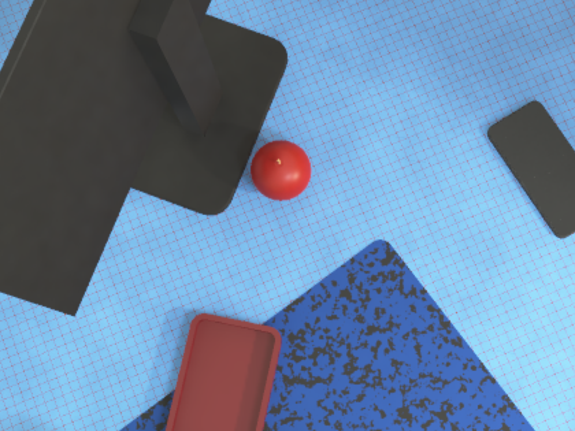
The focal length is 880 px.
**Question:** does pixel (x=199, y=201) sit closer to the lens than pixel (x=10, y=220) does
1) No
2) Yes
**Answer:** 1) No

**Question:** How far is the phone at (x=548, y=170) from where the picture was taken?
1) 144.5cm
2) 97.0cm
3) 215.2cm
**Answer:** 2) 97.0cm

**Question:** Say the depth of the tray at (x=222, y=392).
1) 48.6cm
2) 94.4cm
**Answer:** 2) 94.4cm

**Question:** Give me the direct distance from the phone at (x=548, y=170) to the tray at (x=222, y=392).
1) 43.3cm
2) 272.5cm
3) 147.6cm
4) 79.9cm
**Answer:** 1) 43.3cm

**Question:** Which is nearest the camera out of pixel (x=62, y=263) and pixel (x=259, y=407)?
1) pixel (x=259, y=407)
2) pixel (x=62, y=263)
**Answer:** 2) pixel (x=62, y=263)

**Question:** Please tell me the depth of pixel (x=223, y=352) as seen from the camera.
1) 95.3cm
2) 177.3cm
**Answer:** 1) 95.3cm

